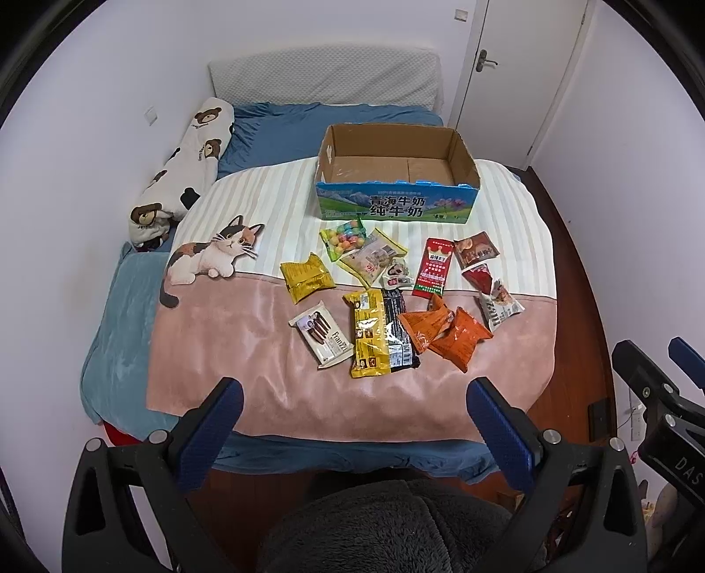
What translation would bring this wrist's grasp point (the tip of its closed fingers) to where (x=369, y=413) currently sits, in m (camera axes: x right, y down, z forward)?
(0.019, 0.157, 0.292)

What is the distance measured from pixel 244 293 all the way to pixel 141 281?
0.60m

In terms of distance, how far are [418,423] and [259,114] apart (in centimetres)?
181.9

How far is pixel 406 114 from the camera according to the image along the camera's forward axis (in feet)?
4.58

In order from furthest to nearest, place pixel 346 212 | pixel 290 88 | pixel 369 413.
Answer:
pixel 290 88 → pixel 346 212 → pixel 369 413

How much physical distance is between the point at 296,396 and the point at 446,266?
1.227 ft

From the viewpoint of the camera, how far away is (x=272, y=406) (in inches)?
17.22

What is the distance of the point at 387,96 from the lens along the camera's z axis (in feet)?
4.72

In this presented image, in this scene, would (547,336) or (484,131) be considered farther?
(484,131)

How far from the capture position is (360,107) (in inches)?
56.37

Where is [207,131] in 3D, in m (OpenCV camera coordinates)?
(-0.810, -0.897, 1.092)

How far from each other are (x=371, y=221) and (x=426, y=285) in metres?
0.18

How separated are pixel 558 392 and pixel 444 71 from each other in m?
2.16

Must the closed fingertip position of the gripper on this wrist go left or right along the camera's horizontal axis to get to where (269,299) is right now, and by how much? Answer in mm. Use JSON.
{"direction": "left", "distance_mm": 167}

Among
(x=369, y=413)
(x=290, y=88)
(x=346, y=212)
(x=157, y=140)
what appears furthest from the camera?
(x=290, y=88)

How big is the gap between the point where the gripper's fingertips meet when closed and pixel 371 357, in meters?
0.33

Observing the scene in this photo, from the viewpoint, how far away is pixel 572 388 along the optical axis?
3.910 ft

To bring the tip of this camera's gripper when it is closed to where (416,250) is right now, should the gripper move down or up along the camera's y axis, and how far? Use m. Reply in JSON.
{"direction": "up", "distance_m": 0.131}

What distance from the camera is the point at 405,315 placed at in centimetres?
48.7

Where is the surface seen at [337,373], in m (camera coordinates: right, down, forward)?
(-0.036, 0.129, 0.449)

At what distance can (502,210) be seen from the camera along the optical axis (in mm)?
569

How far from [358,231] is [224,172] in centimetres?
99.0

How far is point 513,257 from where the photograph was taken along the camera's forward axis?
0.52 m

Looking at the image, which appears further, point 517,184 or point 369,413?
point 517,184

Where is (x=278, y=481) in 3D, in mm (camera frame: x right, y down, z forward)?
(-349, 800, 950)

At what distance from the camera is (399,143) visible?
0.62 metres

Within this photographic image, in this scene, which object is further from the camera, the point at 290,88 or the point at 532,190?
the point at 532,190
